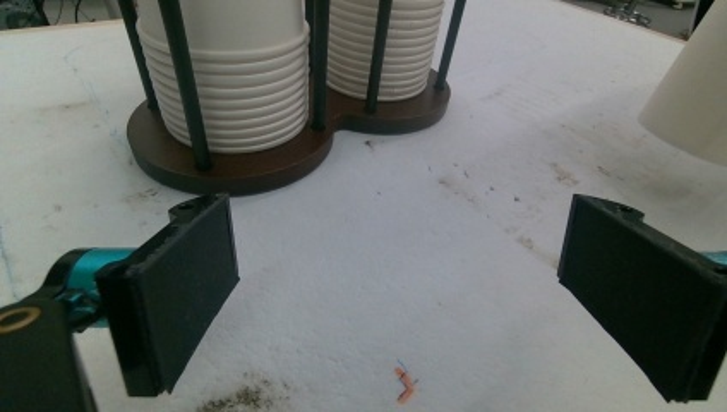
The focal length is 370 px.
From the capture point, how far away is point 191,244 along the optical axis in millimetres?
78

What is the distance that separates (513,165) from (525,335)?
0.369 feet

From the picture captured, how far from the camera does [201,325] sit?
8.1 centimetres

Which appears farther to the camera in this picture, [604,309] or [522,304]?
[522,304]

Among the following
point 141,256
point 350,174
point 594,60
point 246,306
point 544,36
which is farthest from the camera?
point 544,36

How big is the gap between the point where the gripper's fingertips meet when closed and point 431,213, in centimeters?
7.2

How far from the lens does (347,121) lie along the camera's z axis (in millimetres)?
222

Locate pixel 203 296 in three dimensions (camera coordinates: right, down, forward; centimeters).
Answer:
(-3.6, 2.0, 8.3)

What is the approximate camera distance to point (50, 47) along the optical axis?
26.5 cm

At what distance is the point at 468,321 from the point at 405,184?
0.080 meters

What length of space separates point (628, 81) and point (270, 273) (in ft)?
1.232

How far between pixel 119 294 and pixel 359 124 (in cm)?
17.8

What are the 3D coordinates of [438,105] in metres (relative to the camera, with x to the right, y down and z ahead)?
(0.048, -0.065, 0.241)

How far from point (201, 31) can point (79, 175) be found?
3.70 inches

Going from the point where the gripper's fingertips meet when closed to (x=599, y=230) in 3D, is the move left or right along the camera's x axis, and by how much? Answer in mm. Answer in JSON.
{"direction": "right", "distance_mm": 44}

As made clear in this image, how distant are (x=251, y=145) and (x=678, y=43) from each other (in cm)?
55.5

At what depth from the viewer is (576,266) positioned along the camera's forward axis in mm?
92

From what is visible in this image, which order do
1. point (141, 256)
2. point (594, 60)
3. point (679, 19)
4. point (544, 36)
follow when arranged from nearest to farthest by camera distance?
point (141, 256) → point (594, 60) → point (544, 36) → point (679, 19)

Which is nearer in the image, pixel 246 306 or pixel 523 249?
pixel 246 306

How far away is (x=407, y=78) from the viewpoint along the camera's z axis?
0.758ft

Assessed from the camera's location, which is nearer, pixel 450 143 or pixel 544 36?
pixel 450 143

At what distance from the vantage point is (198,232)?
8.1 centimetres

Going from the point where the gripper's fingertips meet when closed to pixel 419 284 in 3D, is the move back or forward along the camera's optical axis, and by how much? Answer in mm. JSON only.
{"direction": "forward", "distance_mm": 37}

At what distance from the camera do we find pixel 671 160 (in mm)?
246

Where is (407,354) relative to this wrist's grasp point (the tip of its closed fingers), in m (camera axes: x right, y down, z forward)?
(0.005, 0.044, 0.014)

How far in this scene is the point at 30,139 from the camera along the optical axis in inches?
7.40

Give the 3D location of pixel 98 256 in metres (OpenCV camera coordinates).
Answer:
(-0.053, 0.010, 0.073)
